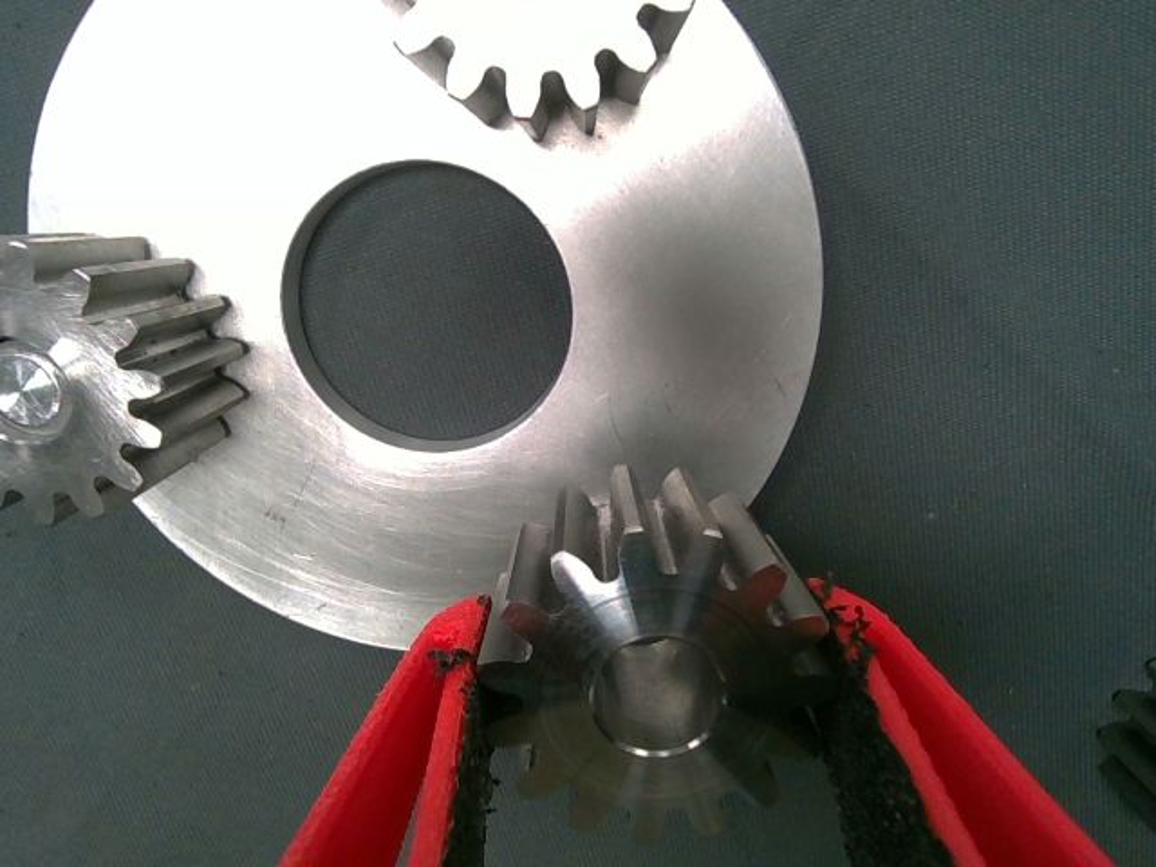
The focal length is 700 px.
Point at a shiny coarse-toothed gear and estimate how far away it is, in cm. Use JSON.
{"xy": [114, 389], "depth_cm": 9.9}
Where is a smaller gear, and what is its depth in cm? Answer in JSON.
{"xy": [528, 58], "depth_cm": 8.7}
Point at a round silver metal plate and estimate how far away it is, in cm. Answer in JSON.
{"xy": [203, 121], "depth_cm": 11.3}
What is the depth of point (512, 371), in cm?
13.1
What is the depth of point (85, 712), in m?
0.151
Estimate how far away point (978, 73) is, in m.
0.122
